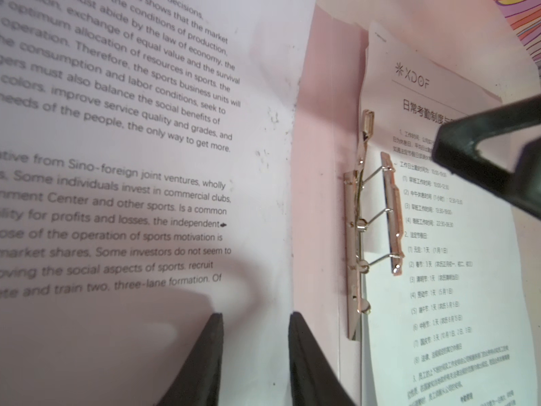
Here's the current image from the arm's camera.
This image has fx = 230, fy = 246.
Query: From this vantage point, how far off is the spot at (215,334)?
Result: approx. 8.0 cm
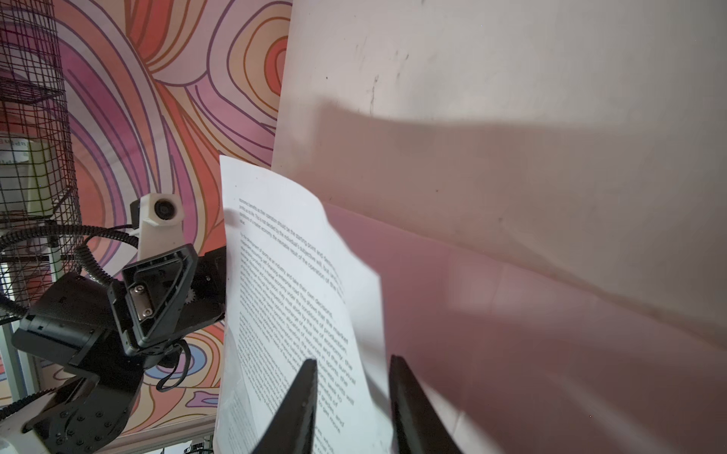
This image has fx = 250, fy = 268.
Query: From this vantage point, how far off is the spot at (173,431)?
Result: approx. 65.3 cm
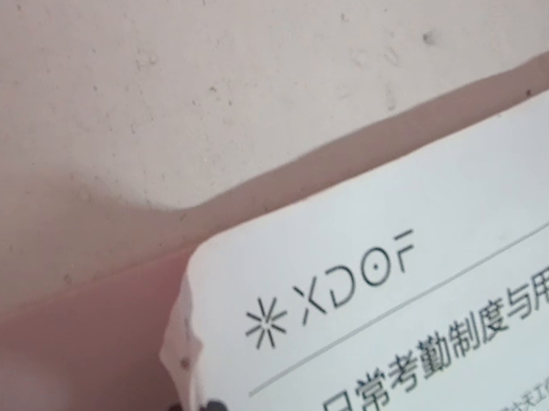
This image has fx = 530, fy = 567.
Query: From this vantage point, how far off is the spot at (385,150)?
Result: approx. 13.0 cm
